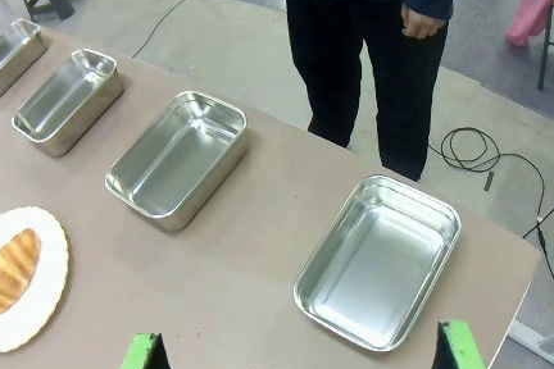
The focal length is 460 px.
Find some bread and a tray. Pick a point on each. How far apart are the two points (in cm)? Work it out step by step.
Bread: pixel (9, 269), depth ≈ 55.4 cm
Tray: pixel (366, 285), depth ≈ 52.2 cm
Difference across the image ≈ 46.9 cm
Depth difference = 55.4 − 52.2 = 3.2 cm
Total distance = √(difference across the image² + depth difference²) = √(46.9² + 3.2²) = 47.0 cm
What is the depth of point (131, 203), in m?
0.567
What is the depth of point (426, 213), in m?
0.517
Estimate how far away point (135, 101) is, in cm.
69.9
